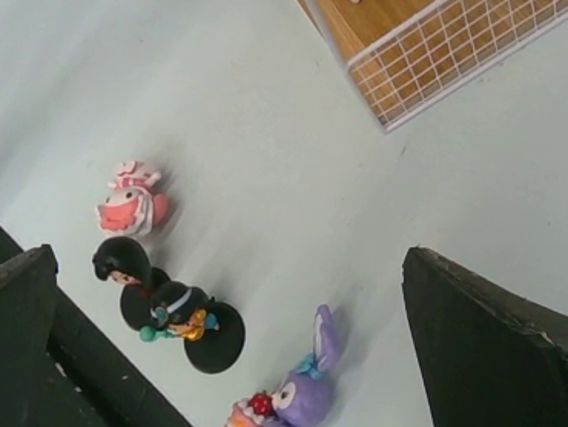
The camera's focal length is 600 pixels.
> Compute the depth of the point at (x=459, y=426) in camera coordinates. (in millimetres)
116 millimetres
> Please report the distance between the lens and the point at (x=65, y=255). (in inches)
19 inches
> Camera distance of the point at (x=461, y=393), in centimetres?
11 centimetres
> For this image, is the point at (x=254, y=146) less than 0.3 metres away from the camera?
No
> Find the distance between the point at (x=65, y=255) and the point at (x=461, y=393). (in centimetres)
43 centimetres
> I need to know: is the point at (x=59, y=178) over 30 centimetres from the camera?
Yes
